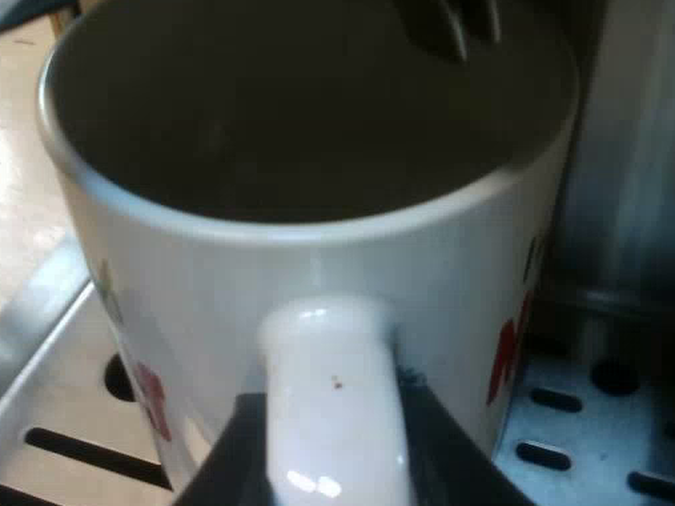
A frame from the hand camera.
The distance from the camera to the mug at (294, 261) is 101 millimeters.
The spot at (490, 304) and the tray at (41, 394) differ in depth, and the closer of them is the spot at (490, 304).
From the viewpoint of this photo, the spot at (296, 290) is 104 millimeters away.
